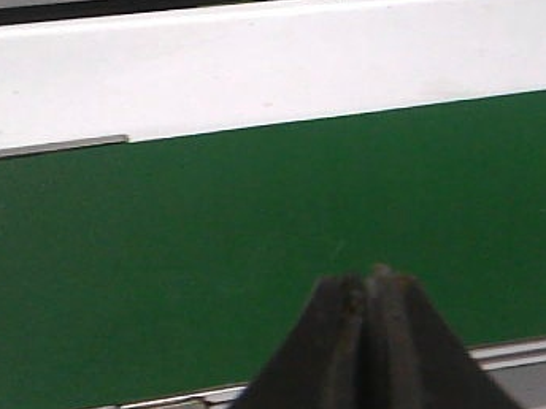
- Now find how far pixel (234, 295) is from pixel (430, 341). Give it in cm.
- 27.4 cm.
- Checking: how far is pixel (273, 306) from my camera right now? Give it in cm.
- 35.8 cm.
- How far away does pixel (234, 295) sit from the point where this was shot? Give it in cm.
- 36.4 cm.
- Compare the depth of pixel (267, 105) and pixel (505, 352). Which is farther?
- Pixel (267, 105).
